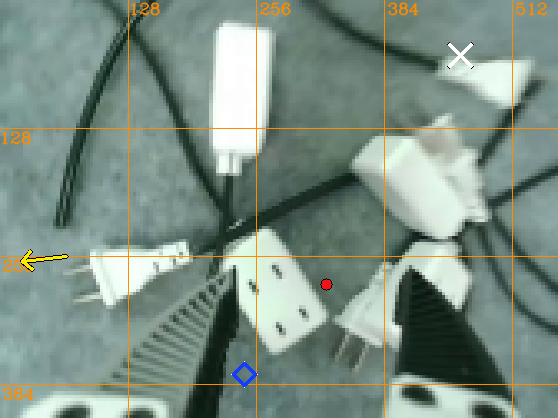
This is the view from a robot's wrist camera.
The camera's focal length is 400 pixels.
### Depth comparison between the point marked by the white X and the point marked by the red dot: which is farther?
point marked by the red dot

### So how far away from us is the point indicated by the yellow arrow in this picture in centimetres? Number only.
16.0

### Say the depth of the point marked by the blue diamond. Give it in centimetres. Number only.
18.4

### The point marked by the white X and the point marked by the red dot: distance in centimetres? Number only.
10.7

